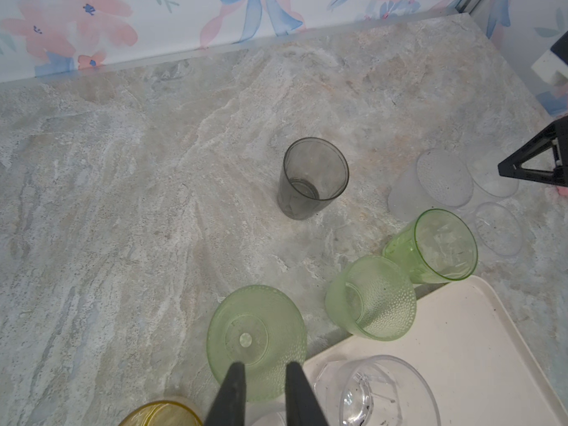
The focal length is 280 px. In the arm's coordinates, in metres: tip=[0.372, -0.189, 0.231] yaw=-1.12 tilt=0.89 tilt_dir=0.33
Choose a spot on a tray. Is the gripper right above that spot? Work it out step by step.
Tray: at (505, 416)
Going straight down, the gripper lands at: (234, 357)
Offset right in the image ≈ 0.311 m
Offset up in the image ≈ -0.060 m
Image right, in the arm's axes = (cos(yaw), sin(yaw)) = (cos(-1.12), sin(-1.12)) = (0.436, -0.900)
Image up, in the arm's axes = (-sin(yaw), cos(yaw)) = (0.900, 0.436)
Move = offset right × image right + offset up × image up = 0.311 × (0.436, -0.900) + (-0.060) × (0.900, 0.436) = (0.082, -0.306) m
New position = tip + move = (0.372, -0.189) + (0.082, -0.306) = (0.454, -0.495) m
Distance to move = √(0.082² + (-0.306)²) = 0.317 m
Lined up (within 0.02 m)? 0.317 ≥ 0.02, so no
